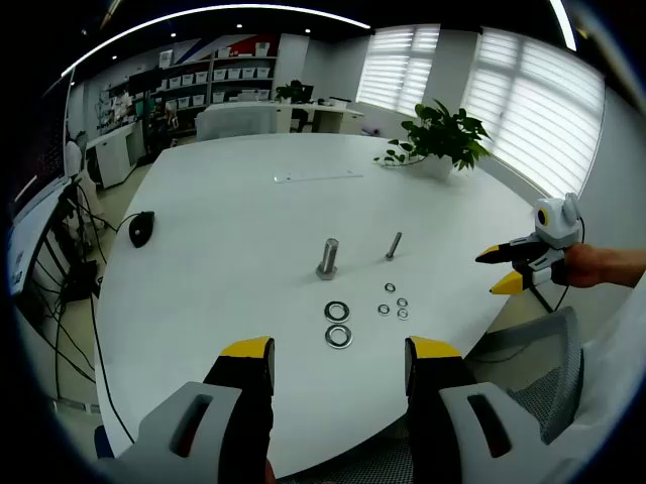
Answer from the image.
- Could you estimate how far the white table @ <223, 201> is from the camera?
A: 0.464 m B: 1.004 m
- A
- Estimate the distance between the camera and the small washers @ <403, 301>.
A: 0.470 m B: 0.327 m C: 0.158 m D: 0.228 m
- B
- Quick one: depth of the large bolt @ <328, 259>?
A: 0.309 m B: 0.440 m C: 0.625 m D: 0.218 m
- A
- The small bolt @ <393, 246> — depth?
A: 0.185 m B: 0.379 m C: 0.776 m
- B
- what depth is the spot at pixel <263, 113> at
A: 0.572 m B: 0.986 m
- B
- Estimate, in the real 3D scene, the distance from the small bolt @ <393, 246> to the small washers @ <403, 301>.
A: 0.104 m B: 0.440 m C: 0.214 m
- A
